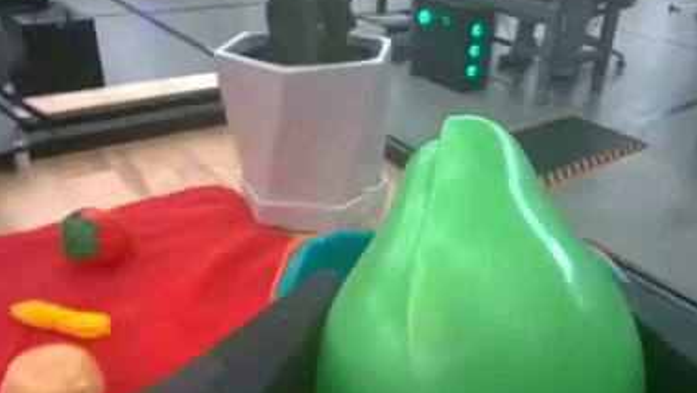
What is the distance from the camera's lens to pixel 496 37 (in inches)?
139.67

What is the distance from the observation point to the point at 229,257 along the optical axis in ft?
1.470

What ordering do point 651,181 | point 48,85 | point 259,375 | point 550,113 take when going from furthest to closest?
point 550,113 → point 651,181 → point 48,85 → point 259,375

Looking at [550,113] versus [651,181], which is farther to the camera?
[550,113]

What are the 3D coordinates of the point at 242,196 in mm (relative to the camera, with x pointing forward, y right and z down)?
(539, -92, 0)

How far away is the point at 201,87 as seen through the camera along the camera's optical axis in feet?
2.529

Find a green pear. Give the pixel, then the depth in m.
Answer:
[482, 336], 0.069 m

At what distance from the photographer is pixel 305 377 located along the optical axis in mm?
81

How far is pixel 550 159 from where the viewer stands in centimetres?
274.0

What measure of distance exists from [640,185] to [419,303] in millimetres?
2808

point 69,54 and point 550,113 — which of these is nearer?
point 69,54

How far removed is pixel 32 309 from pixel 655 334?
0.396m

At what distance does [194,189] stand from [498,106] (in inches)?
119.80

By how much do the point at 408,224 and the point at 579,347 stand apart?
0.027 metres

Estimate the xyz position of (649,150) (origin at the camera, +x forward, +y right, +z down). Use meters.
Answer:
(2.910, 1.538, -0.235)

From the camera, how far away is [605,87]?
3.783 meters

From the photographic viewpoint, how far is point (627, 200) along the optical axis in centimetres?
242.7

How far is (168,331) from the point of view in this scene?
1.257ft
